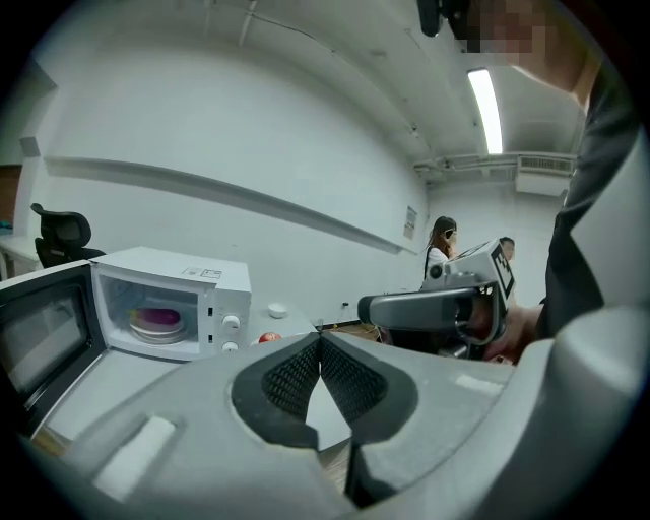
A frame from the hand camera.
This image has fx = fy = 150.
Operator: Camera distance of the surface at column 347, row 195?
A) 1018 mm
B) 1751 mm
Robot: B
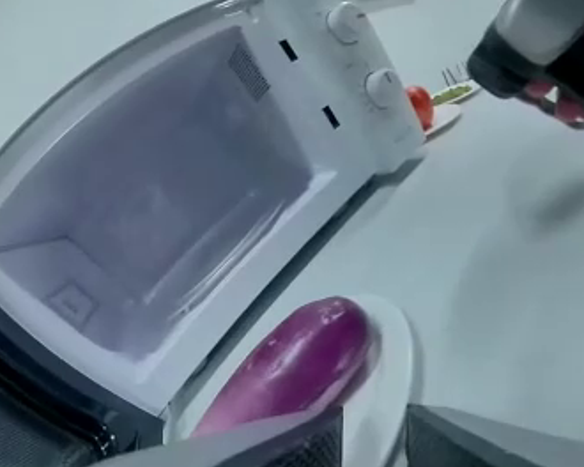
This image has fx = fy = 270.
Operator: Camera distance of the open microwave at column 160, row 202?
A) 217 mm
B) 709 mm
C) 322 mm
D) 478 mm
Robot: D
